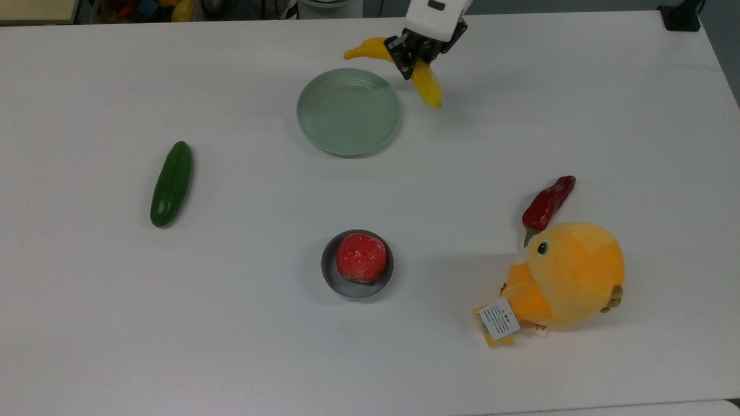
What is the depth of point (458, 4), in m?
0.640
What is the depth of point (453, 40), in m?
0.805
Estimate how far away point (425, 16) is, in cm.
63.6
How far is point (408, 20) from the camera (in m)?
0.642
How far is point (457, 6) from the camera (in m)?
0.639
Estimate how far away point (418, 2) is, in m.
0.637
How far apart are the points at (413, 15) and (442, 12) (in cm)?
3.7
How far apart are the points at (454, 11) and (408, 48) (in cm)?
16.0
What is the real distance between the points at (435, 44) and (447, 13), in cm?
14.6
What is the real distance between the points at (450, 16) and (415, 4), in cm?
4.5
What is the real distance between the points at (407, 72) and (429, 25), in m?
0.196
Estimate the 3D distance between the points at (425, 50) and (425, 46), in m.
0.067
